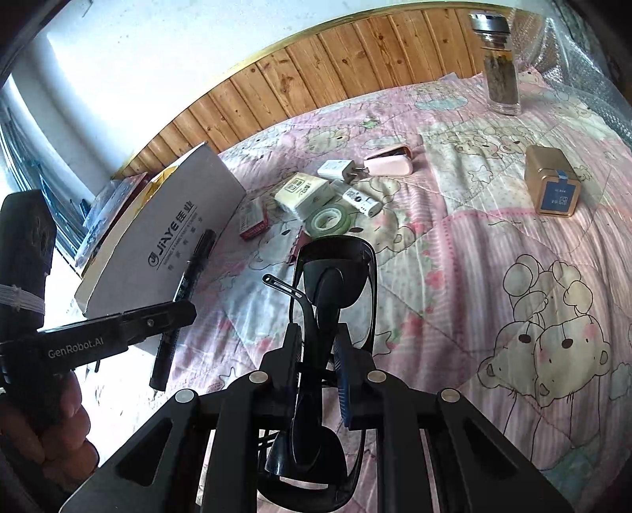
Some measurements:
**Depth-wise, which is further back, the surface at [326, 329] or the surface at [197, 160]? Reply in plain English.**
The surface at [197, 160], by depth.

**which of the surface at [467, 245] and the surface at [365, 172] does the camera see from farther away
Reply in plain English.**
I think the surface at [365, 172].

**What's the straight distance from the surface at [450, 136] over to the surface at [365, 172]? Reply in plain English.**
Just about 132 mm.

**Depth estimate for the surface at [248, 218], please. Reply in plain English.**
That's 312 mm.

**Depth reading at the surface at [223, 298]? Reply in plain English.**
259 mm, roughly.

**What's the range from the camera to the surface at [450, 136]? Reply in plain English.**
Roughly 248 mm.

